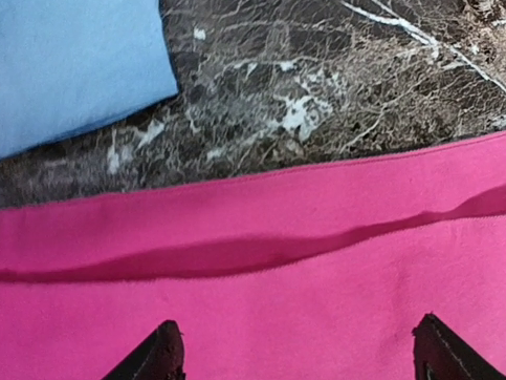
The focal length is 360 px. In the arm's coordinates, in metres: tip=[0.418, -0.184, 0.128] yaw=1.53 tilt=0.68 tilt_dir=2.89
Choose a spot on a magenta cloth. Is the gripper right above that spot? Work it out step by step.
Magenta cloth: pixel (297, 277)
Spot straight below the gripper: (270, 290)
Offset right in the picture ≈ 0.015 m
Offset up in the picture ≈ 0.007 m
Picture right, in the arm's axes = (cos(yaw), sin(yaw)) = (cos(1.53), sin(1.53)) = (0.041, 0.999)
Picture up, in the arm's axes = (-sin(yaw), cos(yaw)) = (-0.999, 0.041)
Move = offset right × picture right + offset up × picture up = 0.015 × (0.041, 0.999) + 0.007 × (-0.999, 0.041) = (-0.006, 0.015) m
Target = tip + move = (0.418, -0.184) + (-0.006, 0.015) = (0.412, -0.169) m
Length of the move = √((-0.006)² + 0.015²) = 0.016 m
Lined up (within 0.02 m)? 0.016 < 0.02, so yes
